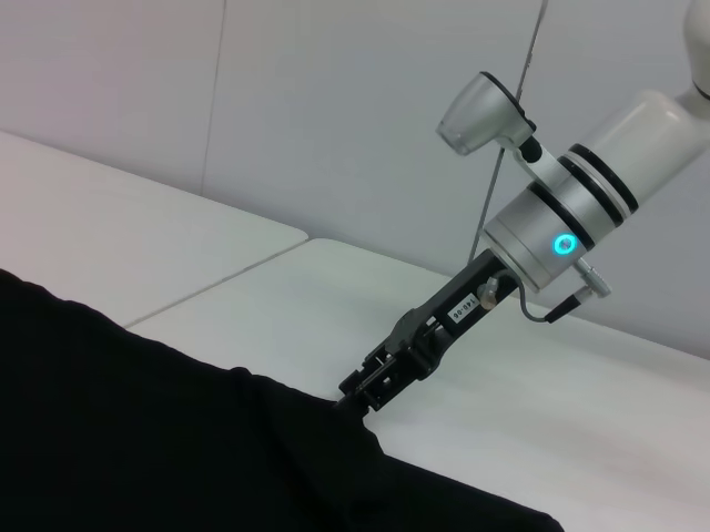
need distance the spot at pixel column 458, row 48 to the shirt at column 168, row 444
In cm, please. No need to be exact. Number only.
57

need distance the spot at pixel column 39, row 454 to the spot at pixel column 673, row 200
In cm, please. No need to be exact. Number only.
67

need distance the spot at pixel column 67, row 165 to the spot at pixel column 249, row 246
In cm, please. No need to be exact. Number only.
32

need distance the spot at pixel column 589, row 58 to the spot at pixel column 84, row 460
In cm, please. No need to be exact. Number only.
64

